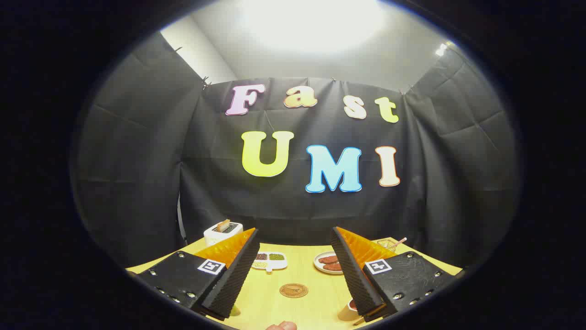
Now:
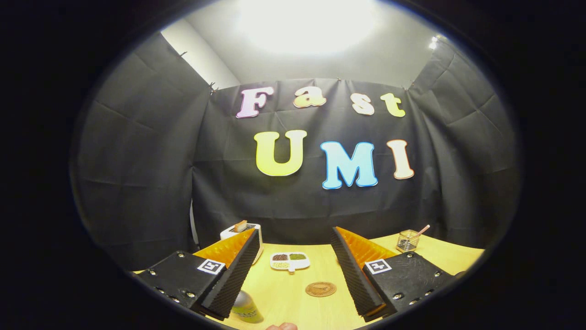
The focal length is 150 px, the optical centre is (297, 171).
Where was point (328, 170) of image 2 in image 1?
[312, 174]
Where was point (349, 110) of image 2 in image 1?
[340, 113]
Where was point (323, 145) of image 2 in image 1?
[309, 148]
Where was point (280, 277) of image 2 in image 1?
[257, 276]
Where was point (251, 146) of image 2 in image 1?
[238, 145]
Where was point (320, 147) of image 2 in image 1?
[306, 150]
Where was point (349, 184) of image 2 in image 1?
[332, 188]
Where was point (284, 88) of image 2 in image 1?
[276, 86]
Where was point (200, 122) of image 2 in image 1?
[190, 118]
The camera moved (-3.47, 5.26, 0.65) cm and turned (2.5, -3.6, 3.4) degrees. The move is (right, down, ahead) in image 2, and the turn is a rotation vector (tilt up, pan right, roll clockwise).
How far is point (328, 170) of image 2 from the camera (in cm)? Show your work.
In image 1: (312, 174)
Lens distortion: small
With the camera's turn undone = (312, 174) rotated by (-2.5, 3.6, -3.4) degrees = (322, 179)
Disparity in y = 179 - 170 = 9 px, too small to triangulate
Depth: about 84.3 cm
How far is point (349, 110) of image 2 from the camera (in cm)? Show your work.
In image 1: (340, 113)
Lens distortion: too large to triangulate
Depth: about 94.5 cm
